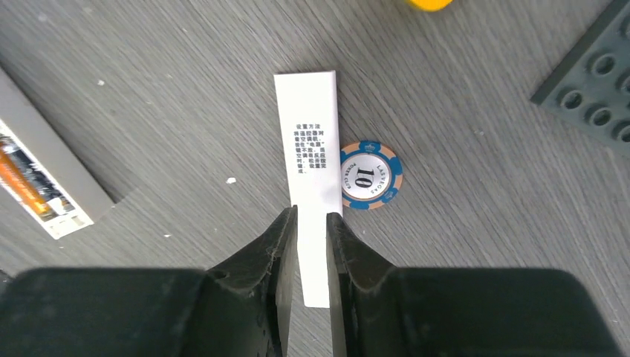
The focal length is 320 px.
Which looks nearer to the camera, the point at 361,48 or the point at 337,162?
the point at 361,48

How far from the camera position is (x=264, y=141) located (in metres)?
0.17

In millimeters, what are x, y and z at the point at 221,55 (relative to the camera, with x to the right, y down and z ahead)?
(-45, -58, 150)

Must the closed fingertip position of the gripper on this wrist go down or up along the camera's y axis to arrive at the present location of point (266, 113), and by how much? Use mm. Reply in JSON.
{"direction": "up", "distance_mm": 50}

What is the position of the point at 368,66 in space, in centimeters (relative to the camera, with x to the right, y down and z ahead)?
(2.4, -5.2, 14.8)

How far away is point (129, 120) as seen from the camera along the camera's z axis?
0.17 metres

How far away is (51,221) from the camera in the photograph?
174mm

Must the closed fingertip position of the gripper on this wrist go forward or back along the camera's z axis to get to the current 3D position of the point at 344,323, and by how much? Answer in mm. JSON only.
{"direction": "back", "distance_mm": 79}

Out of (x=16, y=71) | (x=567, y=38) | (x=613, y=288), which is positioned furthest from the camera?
(x=613, y=288)

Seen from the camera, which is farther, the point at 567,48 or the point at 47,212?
the point at 47,212

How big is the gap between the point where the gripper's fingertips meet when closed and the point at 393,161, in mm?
52

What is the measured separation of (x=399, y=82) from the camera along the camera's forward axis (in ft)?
0.49

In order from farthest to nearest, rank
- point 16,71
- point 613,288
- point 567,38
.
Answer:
point 613,288 > point 16,71 > point 567,38

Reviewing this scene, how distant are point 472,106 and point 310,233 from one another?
10.9cm

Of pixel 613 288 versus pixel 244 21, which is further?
pixel 613 288

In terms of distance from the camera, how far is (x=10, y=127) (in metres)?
0.15

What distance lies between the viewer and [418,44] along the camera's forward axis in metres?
0.14

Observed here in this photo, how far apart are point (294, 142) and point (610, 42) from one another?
0.456 ft

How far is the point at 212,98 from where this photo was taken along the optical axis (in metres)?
0.16

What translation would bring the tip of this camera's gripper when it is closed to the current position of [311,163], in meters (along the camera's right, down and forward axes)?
(0.000, -0.025, 0.017)

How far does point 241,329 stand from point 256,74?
12.5 cm

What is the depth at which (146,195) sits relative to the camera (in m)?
0.19

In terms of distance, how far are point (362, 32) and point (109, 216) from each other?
183 mm

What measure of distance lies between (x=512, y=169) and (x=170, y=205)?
7.56 inches

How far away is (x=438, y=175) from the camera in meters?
0.17

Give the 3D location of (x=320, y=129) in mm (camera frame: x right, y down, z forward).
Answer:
(2, -24, 157)

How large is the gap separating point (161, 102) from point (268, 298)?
5.10 inches
